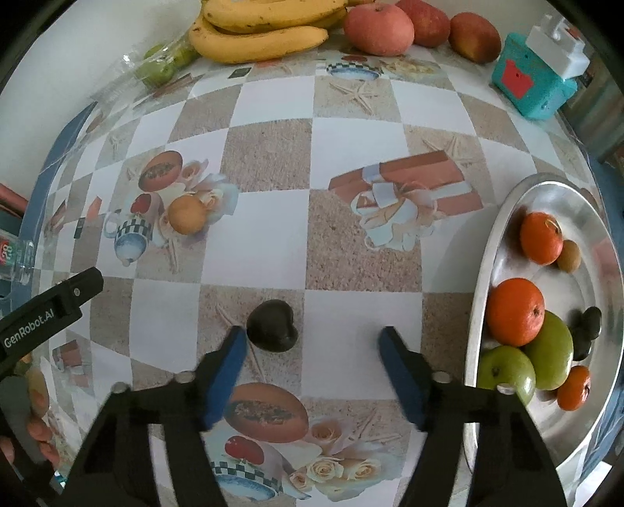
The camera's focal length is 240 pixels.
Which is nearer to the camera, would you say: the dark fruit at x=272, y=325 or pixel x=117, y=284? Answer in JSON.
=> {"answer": "dark fruit at x=272, y=325"}
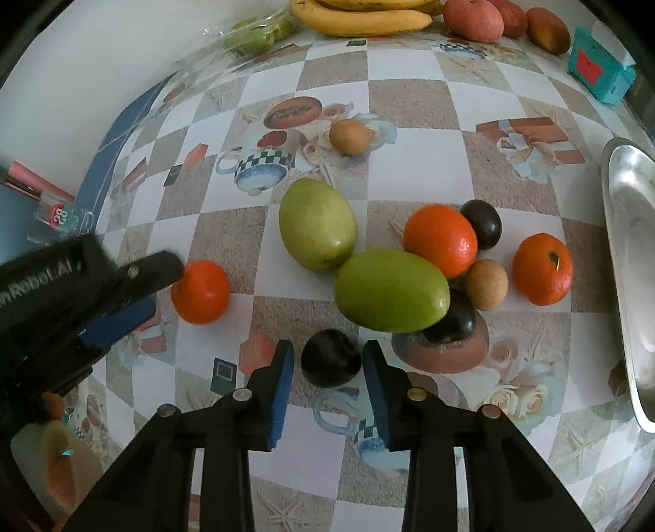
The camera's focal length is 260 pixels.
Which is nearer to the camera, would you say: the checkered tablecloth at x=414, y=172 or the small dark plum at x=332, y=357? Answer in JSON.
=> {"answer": "small dark plum"}
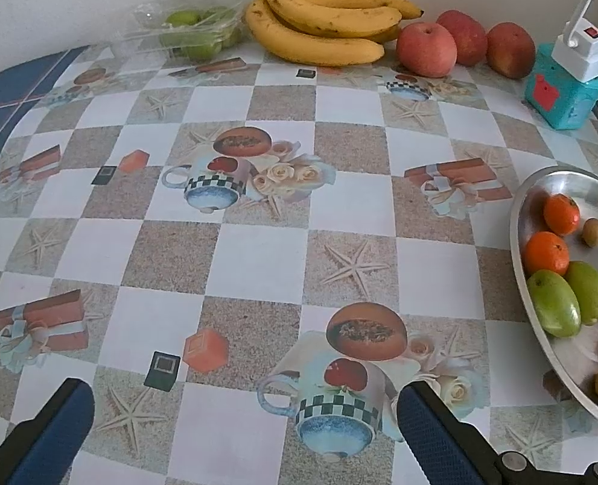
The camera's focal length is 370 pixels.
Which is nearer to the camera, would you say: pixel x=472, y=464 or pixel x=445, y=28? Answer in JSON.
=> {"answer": "pixel x=472, y=464"}
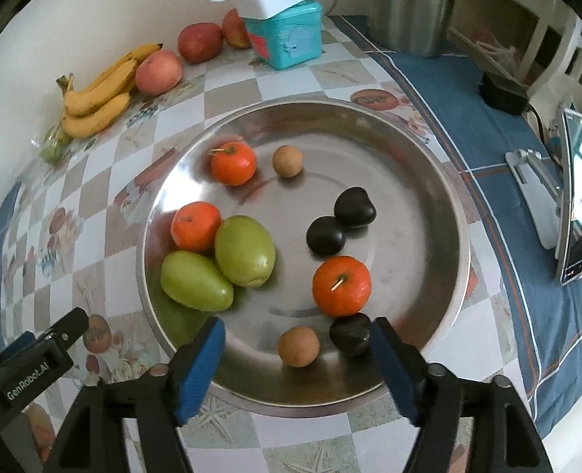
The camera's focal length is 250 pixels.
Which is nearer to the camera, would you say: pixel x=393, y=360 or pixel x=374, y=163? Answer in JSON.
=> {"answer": "pixel x=393, y=360"}
